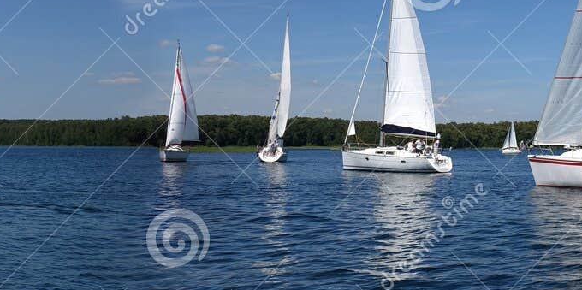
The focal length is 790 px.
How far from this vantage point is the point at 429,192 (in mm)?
43630

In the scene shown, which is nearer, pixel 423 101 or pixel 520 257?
pixel 520 257

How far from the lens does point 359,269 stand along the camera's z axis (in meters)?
18.6

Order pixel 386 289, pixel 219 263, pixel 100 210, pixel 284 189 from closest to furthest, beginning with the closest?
pixel 386 289 < pixel 219 263 < pixel 100 210 < pixel 284 189

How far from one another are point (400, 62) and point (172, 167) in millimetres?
27359

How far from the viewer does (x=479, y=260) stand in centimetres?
1992

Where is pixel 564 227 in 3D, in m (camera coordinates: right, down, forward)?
(9.25, 2.78, 26.56)

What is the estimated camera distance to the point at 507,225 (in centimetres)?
2758

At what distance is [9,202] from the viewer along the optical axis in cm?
3789

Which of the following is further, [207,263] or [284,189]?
[284,189]

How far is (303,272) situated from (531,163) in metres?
27.5

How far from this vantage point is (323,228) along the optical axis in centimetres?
2707

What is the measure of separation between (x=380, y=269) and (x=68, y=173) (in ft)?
187

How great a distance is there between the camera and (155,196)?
40294 mm

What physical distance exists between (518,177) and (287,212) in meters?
32.9

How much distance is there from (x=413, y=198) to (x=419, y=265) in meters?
20.5

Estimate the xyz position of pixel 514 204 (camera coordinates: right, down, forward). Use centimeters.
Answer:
(1012, 271, 3555)

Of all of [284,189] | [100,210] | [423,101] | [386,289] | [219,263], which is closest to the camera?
[386,289]

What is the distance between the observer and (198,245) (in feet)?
72.8

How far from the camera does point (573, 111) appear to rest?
4286 cm

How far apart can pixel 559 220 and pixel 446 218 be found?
412 cm

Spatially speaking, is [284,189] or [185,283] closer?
[185,283]

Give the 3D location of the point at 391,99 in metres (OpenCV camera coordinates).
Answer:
(7.74, -3.47, 60.40)
